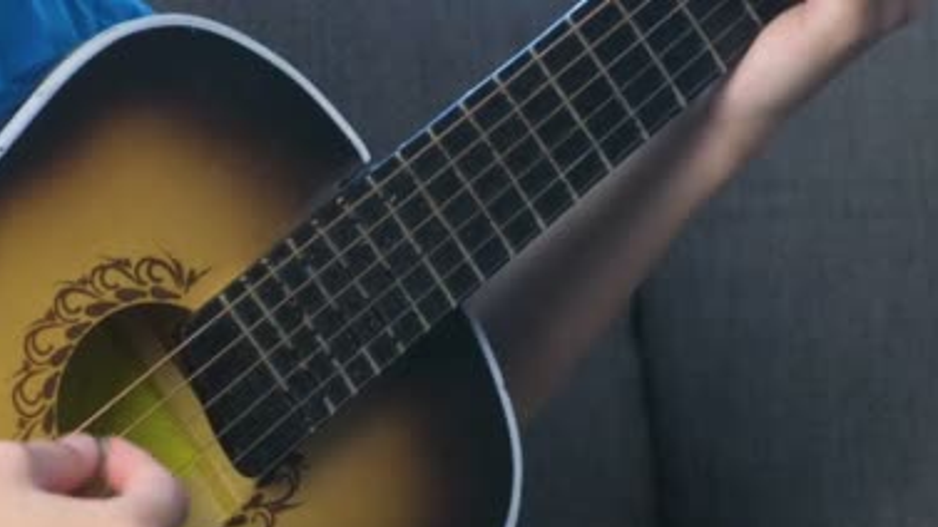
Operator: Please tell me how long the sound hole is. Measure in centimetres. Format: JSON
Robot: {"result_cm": 8.5}
